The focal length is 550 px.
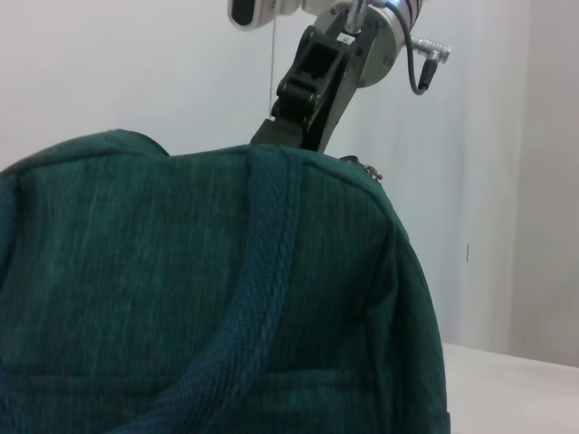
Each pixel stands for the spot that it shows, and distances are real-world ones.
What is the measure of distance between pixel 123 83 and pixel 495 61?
97.5 centimetres

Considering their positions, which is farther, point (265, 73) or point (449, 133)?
point (449, 133)

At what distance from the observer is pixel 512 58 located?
1.33 metres

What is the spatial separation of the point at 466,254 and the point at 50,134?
3.080 ft

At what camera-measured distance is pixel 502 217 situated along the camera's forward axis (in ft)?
4.42

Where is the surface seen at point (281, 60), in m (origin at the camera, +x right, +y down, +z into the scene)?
(-0.003, -0.207, 0.714)

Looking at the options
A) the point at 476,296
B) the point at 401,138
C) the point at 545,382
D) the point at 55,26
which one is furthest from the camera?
the point at 476,296

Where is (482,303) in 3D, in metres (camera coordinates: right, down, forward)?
(0.459, 0.193, 1.283)

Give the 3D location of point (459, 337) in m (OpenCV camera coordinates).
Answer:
(0.377, 0.254, 1.194)

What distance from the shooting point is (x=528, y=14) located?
4.627 feet

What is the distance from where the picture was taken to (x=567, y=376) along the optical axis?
2.350 ft

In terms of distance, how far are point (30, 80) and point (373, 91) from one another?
1.781ft

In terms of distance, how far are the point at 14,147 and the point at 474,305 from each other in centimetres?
104.6

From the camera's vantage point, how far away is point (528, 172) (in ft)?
4.62

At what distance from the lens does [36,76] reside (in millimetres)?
483

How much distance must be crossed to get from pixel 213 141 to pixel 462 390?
0.40 metres

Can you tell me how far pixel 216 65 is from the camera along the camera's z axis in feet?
2.08

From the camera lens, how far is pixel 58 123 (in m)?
0.50

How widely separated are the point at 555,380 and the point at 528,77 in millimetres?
963

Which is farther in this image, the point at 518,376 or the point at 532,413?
the point at 518,376

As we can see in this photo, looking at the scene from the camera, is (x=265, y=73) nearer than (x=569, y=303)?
Yes

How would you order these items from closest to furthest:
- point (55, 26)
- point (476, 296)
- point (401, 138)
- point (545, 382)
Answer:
point (55, 26), point (545, 382), point (401, 138), point (476, 296)

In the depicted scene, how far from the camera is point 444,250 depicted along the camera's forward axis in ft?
3.65
